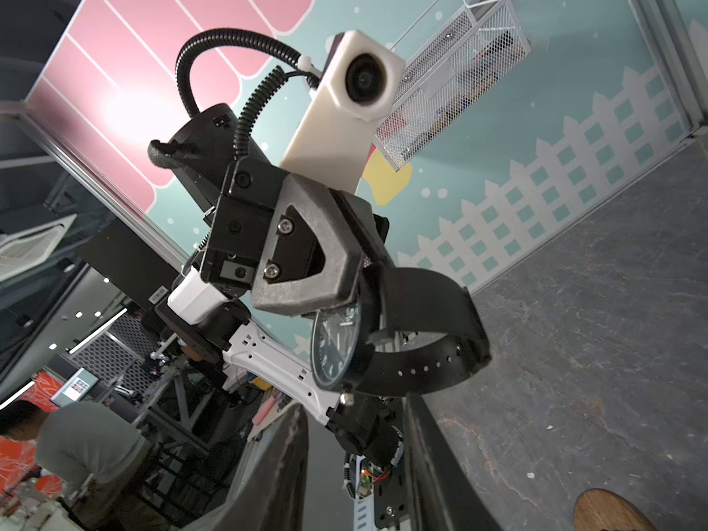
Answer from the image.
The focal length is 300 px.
Find the distance between pixel x=674, y=84 and the camera.
About 56.0 centimetres.
Which object has the greater depth, pixel x=652, y=356 or pixel x=129, y=18?
It would be pixel x=129, y=18.
Determine whether pixel x=585, y=370 is located at a distance greater than 70 centimetres from the camera.
no
From the camera, how far is pixel x=562, y=378?
About 41.8 centimetres.
